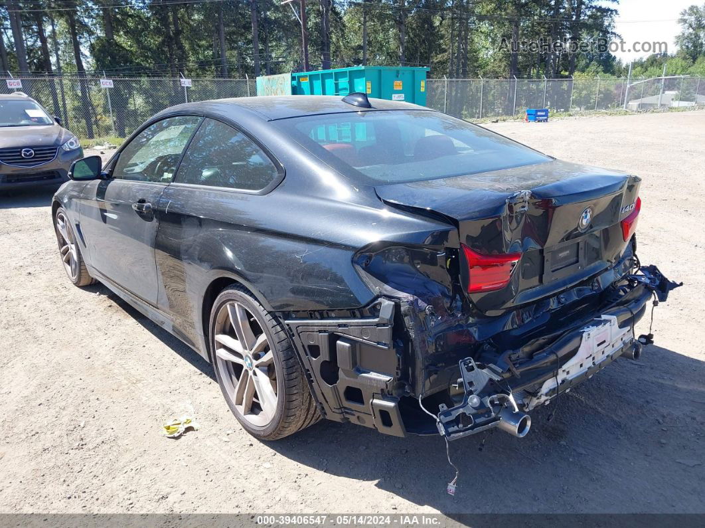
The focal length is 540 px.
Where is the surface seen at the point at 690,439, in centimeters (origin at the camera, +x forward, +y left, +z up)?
(274, -170, -88)

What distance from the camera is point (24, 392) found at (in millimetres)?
3393

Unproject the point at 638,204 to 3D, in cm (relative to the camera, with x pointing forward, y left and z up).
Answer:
(292, -153, 32)

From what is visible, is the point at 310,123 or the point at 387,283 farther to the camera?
the point at 310,123

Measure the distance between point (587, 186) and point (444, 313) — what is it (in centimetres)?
94

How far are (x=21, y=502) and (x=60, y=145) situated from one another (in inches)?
333

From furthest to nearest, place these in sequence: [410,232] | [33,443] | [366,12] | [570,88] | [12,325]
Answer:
1. [366,12]
2. [570,88]
3. [12,325]
4. [33,443]
5. [410,232]

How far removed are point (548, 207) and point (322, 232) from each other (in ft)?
3.04

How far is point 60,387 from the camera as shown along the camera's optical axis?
3430 mm

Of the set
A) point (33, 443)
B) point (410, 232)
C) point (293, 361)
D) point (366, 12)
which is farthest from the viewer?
point (366, 12)

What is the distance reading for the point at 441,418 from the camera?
80.6 inches

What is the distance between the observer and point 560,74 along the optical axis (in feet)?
182

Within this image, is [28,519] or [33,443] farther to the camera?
[33,443]

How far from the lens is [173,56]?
1581 inches

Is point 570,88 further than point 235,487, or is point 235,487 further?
point 570,88

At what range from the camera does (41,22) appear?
117ft

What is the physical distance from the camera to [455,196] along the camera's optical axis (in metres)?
2.20

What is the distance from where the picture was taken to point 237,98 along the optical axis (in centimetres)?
347

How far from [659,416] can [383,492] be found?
1596mm

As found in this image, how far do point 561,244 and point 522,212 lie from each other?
333mm

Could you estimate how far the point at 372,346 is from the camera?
82.1 inches

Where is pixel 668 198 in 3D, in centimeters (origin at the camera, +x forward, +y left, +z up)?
(776, -451, 94)

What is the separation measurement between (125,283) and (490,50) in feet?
200
